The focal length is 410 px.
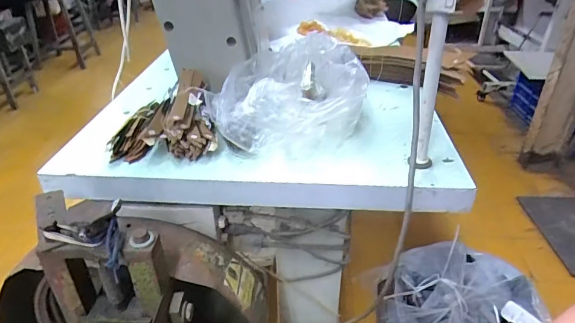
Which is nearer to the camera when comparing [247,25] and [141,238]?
[141,238]

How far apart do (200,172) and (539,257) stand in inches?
53.24

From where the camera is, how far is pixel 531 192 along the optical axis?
185.0cm

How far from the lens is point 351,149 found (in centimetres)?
59.5

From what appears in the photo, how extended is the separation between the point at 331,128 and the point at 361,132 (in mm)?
82

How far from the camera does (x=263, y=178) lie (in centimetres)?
55.4

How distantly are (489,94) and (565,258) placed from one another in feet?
4.472

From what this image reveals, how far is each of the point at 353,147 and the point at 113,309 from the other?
0.369 meters

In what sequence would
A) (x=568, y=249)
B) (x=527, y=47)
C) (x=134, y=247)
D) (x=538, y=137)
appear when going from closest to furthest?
1. (x=134, y=247)
2. (x=568, y=249)
3. (x=538, y=137)
4. (x=527, y=47)

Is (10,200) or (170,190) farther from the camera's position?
(10,200)

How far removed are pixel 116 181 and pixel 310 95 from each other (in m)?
0.335

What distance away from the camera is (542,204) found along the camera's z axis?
5.376ft

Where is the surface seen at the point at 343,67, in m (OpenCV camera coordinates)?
(0.081, -0.136, 0.599)

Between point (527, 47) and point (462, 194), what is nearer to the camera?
point (462, 194)

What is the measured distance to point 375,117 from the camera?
64.1cm

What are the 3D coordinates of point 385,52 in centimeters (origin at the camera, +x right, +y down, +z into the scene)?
(17.7, -19.8, 74.4)

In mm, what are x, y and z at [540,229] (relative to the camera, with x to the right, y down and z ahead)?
(939, 255, 1533)

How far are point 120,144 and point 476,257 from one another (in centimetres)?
94.2

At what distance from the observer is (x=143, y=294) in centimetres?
42.8

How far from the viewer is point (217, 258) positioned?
0.500 metres

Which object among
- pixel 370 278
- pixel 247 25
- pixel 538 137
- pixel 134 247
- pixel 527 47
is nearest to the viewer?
pixel 134 247

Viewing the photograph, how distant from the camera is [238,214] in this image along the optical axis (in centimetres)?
58.0

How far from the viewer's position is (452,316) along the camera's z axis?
925 mm
